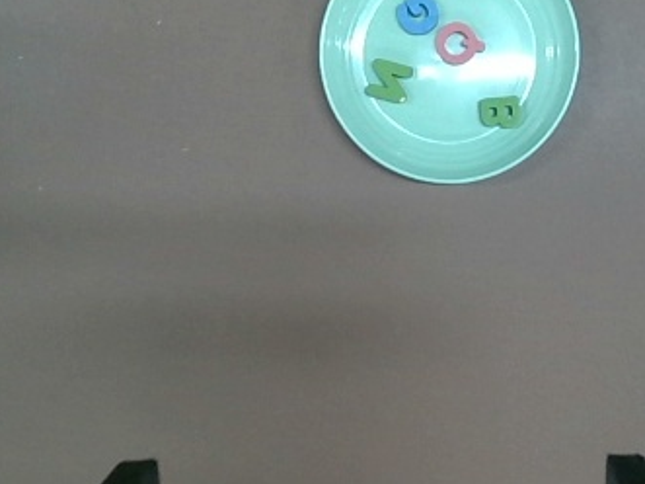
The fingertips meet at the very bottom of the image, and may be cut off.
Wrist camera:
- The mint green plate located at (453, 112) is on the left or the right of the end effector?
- right
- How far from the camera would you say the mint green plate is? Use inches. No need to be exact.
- 23 inches
